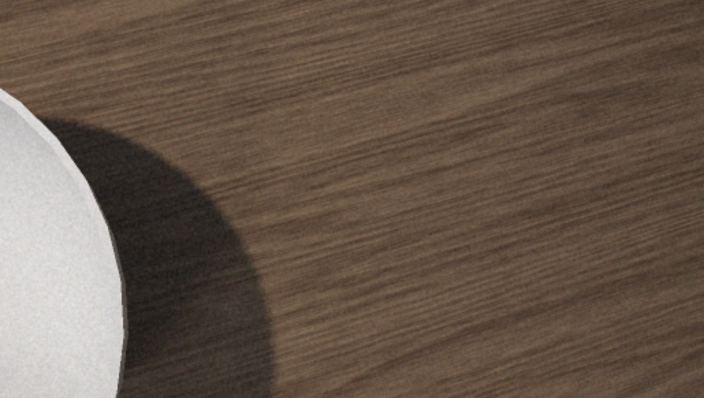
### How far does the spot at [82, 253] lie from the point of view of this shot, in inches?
Approximately 9.8 inches

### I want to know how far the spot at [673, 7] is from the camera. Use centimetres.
Approximately 32.2 centimetres

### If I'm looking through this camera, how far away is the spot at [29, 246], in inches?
Approximately 10.5 inches

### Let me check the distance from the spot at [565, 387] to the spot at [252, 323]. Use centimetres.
Approximately 14.6 centimetres

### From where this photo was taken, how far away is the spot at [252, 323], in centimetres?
Approximately 27.9 centimetres

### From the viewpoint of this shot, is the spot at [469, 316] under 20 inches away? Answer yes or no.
Yes

